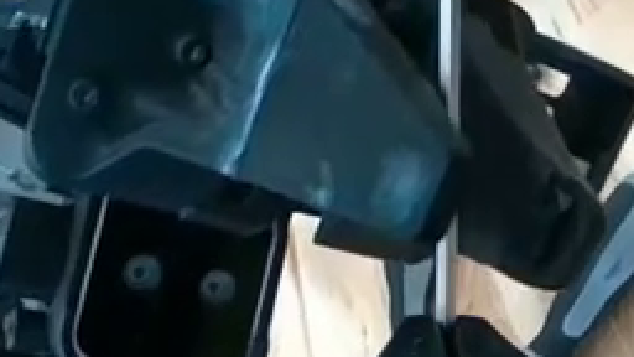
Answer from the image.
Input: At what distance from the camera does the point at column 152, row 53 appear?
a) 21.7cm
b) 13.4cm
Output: b
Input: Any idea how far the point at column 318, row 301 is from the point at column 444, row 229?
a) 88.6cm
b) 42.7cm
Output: b
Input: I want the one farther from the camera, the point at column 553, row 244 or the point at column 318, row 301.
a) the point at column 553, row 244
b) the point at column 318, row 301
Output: b
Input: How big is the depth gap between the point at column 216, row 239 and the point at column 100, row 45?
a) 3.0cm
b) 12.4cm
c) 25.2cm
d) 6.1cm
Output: d
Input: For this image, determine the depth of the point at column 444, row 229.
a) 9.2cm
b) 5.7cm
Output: a
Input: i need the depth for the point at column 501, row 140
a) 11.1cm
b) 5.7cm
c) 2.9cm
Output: a
